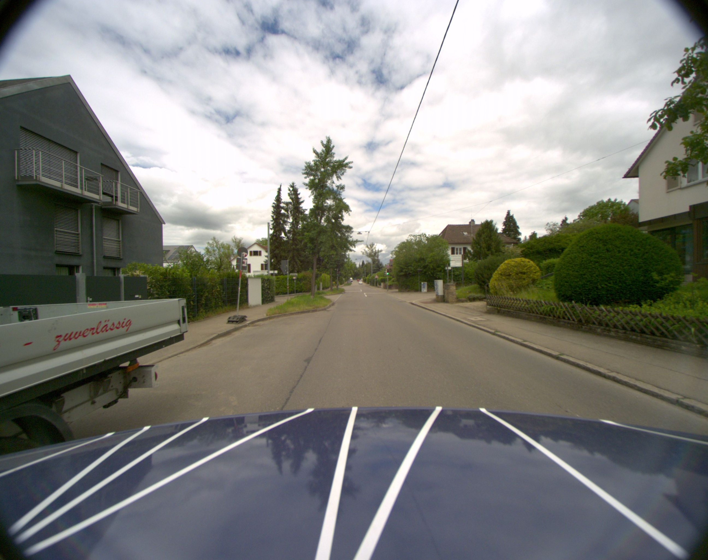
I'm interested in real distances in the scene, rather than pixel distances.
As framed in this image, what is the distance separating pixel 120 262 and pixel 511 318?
66.1 ft

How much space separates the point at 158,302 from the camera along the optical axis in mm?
7841

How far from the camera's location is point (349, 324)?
957 cm

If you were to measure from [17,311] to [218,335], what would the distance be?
4.00 meters

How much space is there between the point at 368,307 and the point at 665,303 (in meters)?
11.4

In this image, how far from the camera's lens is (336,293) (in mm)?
31965

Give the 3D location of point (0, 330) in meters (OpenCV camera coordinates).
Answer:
(-4.13, 0.56, 2.89)

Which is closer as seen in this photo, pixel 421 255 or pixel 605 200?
pixel 421 255

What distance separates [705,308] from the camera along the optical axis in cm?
578

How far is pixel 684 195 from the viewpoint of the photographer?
12173 mm

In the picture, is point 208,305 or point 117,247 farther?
point 117,247

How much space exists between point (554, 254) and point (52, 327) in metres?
36.0

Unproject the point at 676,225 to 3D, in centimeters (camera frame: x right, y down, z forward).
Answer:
(1587, -284, 1228)

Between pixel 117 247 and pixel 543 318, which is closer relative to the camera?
pixel 543 318

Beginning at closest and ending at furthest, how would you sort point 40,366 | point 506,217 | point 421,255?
1. point 40,366
2. point 421,255
3. point 506,217

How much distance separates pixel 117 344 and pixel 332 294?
2892cm

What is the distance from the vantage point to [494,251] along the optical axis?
94.7 ft

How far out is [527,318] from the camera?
27.6ft

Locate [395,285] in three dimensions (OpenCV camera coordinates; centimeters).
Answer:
(709, 47, 4355)

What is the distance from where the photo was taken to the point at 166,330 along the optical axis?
269 centimetres

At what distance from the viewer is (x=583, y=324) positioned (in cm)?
649

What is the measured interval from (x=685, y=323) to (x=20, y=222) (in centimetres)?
2070

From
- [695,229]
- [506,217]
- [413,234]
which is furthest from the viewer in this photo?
[506,217]
